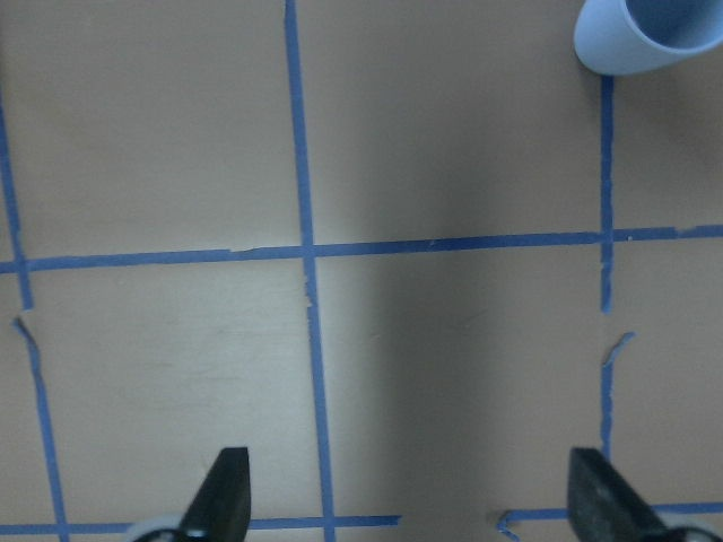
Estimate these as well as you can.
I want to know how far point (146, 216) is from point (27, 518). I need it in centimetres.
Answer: 33.3
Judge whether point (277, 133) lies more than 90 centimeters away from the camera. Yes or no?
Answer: no
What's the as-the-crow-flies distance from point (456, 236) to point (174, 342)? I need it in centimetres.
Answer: 27.1
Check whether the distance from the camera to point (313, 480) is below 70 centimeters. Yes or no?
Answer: yes
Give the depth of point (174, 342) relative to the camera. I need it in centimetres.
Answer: 47.6
